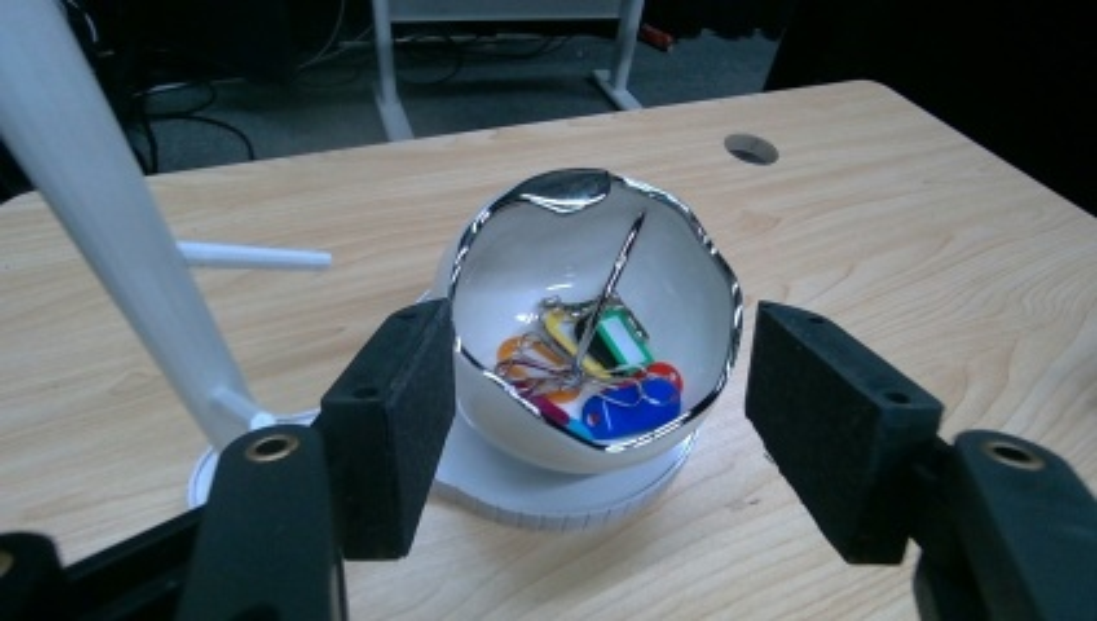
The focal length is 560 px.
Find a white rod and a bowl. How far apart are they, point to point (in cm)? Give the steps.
White rod: at (58, 125), depth ~ 12.5 cm
Bowl: at (588, 283), depth ~ 29.9 cm
Gap across the image ~ 13.4 cm
Depth gap = 29.9 - 12.5 = 17.4 cm
Distance = sqrt(gap across the image**2 + depth gap**2) = sqrt(13.4**2 + 17.4**2) = 22.0 cm
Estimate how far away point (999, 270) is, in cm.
42.5
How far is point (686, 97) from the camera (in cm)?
203.2
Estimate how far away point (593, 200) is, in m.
0.232
